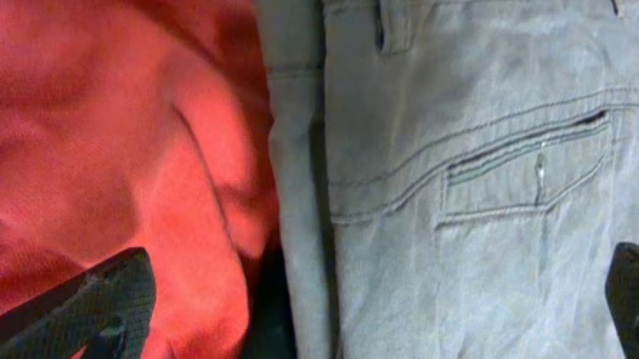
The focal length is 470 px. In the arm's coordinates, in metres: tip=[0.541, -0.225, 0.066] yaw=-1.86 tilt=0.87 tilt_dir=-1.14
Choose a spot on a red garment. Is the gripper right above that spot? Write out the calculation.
Red garment: at (98, 122)
Going straight down, the gripper lands at: (284, 258)
Error right in the picture ≈ -0.042 m
Error up in the picture ≈ 0.035 m
Picture right, in the arm's axes = (cos(yaw), sin(yaw)) = (cos(-1.86), sin(-1.86)) = (-0.285, -0.958)
Picture up, in the arm's axes = (-sin(yaw), cos(yaw)) = (0.958, -0.285)
Move = error right * picture right + error up * picture up = -0.042 * (-0.285, -0.958) + 0.035 * (0.958, -0.285) = (0.046, 0.030) m
Target = tip + move = (0.541, -0.225) + (0.046, 0.030) = (0.587, -0.195) m
Length of the move = sqrt(0.046^2 + 0.030^2) = 0.055 m
Lined up (within 0.02 m)? 0.055 >= 0.02, so no
